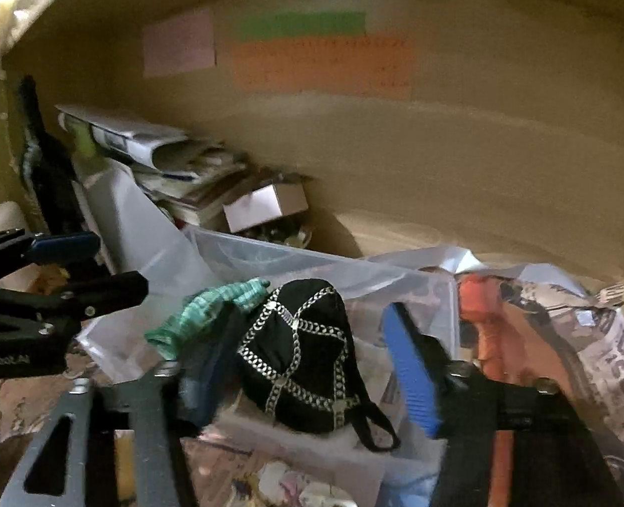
Operator: Give the depth of the surface at 351,116 relative to the camera.
Robot: 11.8 in
Operator: In three-dimensional space, how far apart are the surface at 562,255 and the surface at 198,143?
Robot: 18.4 in
Operator: What's the z-distance of the surface at 262,13 from the camera?
Robot: 10.3 in
Operator: Roughly how far is the surface at 250,37 from the surface at 262,13 in the actual scene?
Robot: 1.3 in
